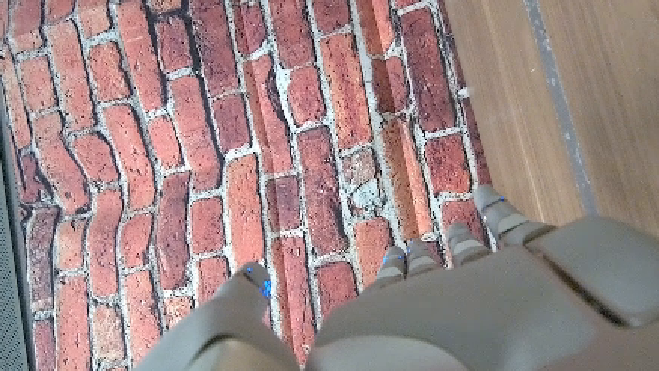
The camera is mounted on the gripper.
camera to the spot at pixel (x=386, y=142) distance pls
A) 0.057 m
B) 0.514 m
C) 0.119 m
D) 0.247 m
B
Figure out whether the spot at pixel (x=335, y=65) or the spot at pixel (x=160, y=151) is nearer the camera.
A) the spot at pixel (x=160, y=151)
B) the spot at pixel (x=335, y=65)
B
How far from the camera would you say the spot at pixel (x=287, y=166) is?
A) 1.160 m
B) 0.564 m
B
